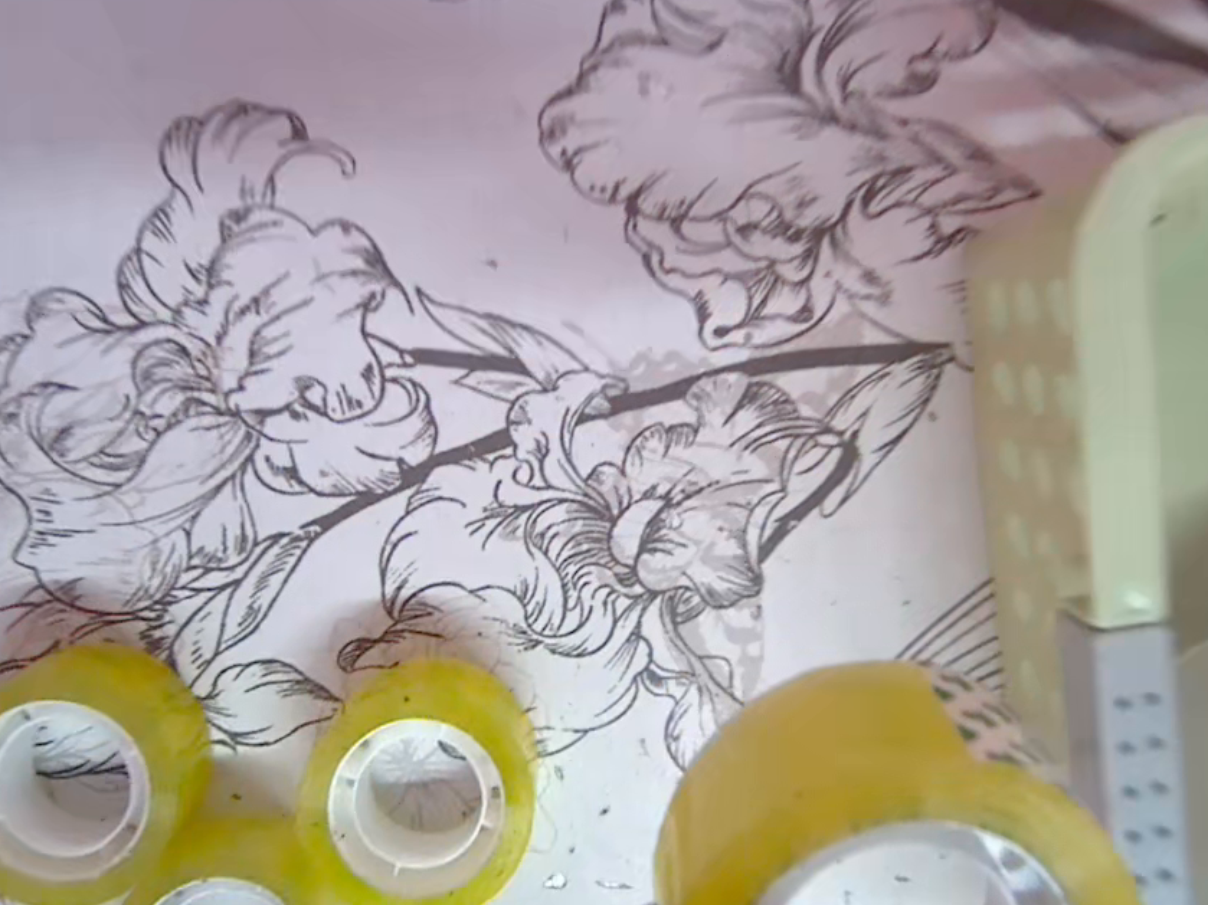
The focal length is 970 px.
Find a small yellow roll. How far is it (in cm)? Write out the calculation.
Location: (422, 758)
Opposite edges: (302, 788), (533, 796)
Apparent size = √((533 - 302)² + (796 - 788)²) = 231 px
Real size ≈ 4.6 cm
Distance from the camera = focal length × real size / apparent size = 970 × 4.6 / 231 = 19.3 cm
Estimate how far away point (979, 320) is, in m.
0.200
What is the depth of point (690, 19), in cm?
20.1
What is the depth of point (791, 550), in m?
0.216
